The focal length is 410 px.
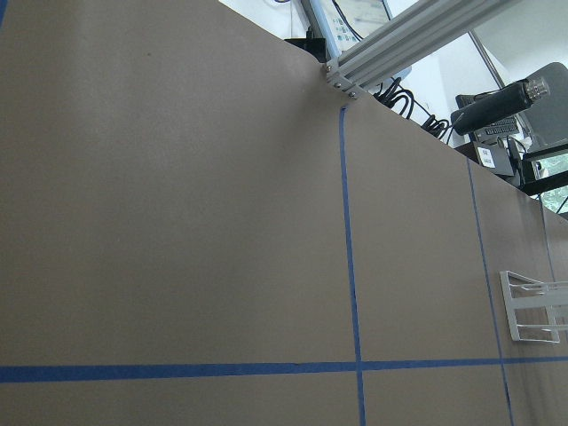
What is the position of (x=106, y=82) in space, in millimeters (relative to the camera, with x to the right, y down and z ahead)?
(-153, -115, 355)

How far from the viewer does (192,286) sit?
1.178 ft

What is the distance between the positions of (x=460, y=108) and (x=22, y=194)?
1101mm

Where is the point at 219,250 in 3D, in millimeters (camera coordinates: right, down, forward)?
(-61, 33, 388)

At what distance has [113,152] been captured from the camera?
0.342 metres

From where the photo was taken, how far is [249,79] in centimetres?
47.5

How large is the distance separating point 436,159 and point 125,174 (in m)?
0.585

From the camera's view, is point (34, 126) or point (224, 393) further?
point (224, 393)

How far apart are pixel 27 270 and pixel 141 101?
0.571 ft

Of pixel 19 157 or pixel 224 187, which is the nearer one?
pixel 19 157

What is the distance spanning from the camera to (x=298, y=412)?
0.399m

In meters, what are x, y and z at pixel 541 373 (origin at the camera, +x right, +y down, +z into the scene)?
(0.519, 0.318, 0.827)

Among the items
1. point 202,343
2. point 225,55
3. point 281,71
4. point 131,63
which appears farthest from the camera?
point 281,71

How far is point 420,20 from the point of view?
1.555 feet

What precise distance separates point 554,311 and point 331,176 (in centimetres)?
74.1

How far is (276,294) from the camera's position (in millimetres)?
420

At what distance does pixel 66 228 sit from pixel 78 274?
3.5 cm

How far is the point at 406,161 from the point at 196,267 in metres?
0.440

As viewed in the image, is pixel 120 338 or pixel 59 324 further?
pixel 120 338

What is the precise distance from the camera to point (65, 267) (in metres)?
0.296

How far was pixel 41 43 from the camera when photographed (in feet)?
1.067

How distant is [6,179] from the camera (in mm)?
285

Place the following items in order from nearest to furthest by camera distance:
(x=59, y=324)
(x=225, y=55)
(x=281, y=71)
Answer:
1. (x=59, y=324)
2. (x=225, y=55)
3. (x=281, y=71)
